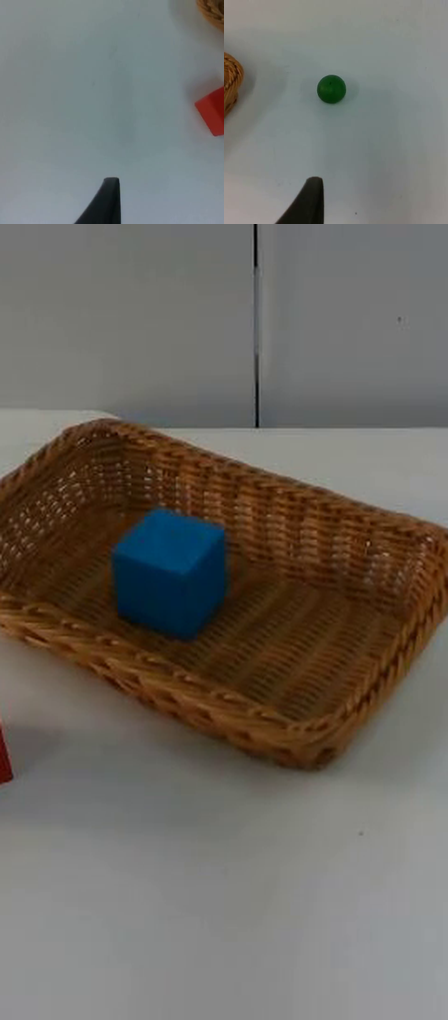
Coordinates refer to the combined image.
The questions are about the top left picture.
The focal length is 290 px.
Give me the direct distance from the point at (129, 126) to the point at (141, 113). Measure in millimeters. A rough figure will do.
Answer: around 22 millimetres
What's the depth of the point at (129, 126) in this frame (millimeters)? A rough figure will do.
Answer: around 345 millimetres
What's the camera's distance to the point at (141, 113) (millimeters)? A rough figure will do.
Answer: around 347 millimetres
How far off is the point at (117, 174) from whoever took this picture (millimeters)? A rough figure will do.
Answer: around 335 millimetres
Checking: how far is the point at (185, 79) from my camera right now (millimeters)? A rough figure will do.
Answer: around 355 millimetres
